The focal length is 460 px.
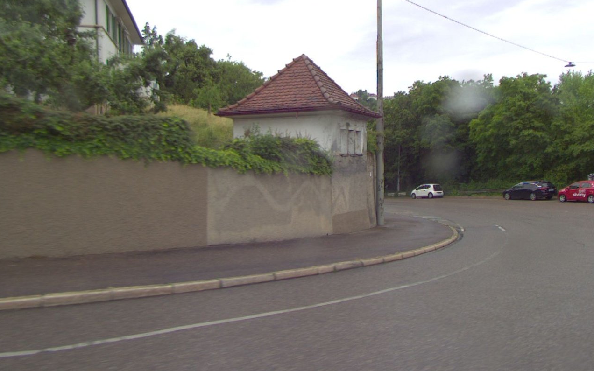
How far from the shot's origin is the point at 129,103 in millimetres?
13248

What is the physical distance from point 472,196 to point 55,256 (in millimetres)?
38491

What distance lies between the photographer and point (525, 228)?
58.8ft

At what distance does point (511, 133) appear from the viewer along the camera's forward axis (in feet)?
139

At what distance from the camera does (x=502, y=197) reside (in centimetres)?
3771

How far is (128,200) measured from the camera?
881 centimetres

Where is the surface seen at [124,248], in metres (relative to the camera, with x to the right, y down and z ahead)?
(-3.26, 1.15, 8.74)

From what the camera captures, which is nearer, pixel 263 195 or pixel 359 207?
pixel 263 195

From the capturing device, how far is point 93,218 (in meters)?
8.35

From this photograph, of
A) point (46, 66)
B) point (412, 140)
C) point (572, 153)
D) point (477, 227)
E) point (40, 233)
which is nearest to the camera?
point (40, 233)

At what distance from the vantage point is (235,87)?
208 ft

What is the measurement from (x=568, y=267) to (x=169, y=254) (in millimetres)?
7889

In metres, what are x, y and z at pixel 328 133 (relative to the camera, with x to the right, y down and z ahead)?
(0.96, -1.53, 13.99)

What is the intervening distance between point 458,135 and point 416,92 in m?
10.7

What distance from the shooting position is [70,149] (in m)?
8.04

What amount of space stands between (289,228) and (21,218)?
6506 mm

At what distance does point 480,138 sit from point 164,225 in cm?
4486

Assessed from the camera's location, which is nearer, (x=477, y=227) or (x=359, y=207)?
(x=359, y=207)

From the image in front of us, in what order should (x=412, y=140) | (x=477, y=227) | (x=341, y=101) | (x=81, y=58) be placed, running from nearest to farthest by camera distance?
(x=81, y=58) < (x=341, y=101) < (x=477, y=227) < (x=412, y=140)

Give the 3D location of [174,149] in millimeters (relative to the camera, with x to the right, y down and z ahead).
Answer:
(-2519, -712, 9445)

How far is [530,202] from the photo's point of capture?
32.2 m

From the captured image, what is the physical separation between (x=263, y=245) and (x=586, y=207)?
23440 millimetres

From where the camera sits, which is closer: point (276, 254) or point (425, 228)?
point (276, 254)
